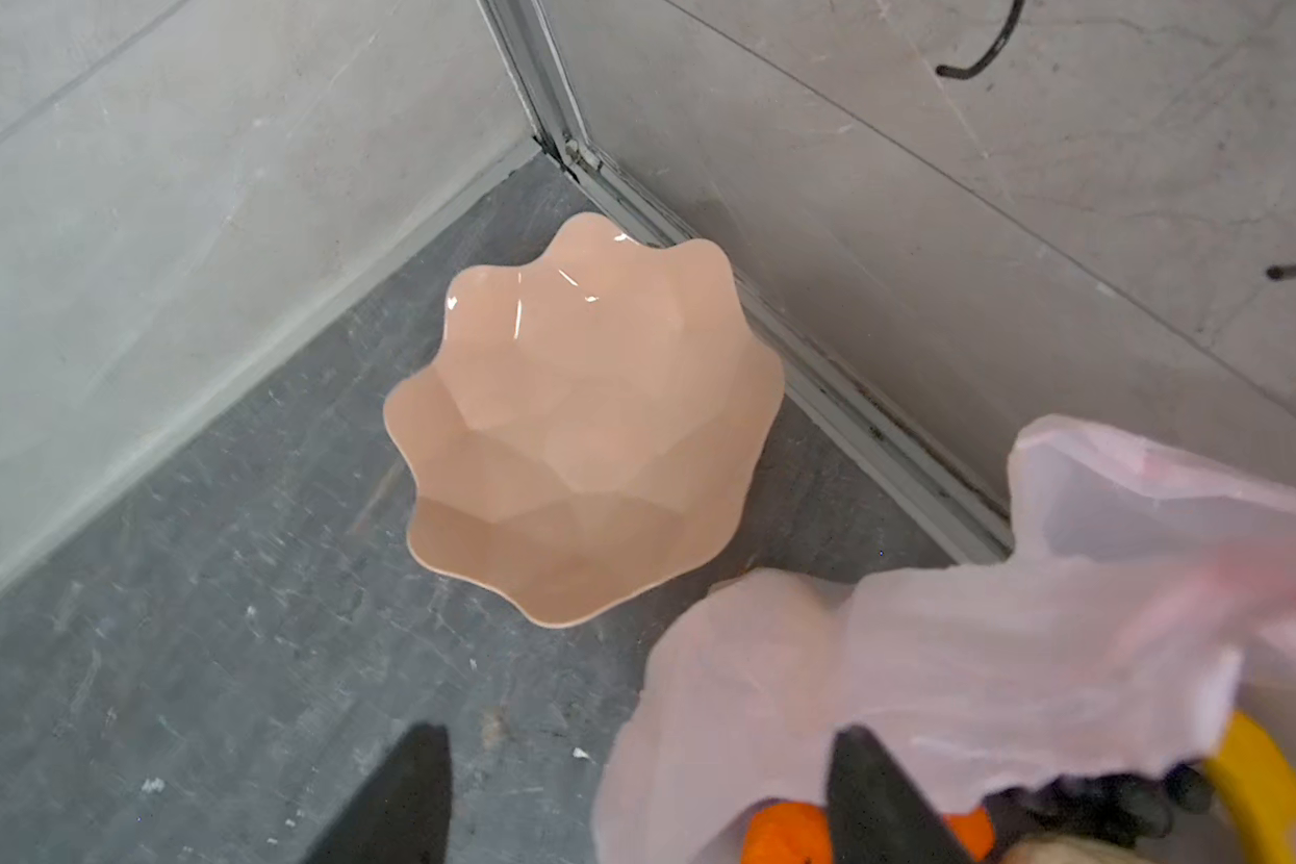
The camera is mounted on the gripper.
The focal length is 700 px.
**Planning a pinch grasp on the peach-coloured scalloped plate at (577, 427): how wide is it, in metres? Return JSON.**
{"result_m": 0.233}

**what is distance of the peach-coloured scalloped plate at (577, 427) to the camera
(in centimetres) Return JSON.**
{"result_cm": 49.2}

